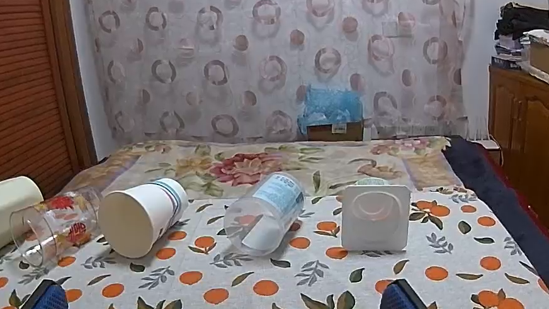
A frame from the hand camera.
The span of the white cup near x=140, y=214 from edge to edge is 6 centimetres.
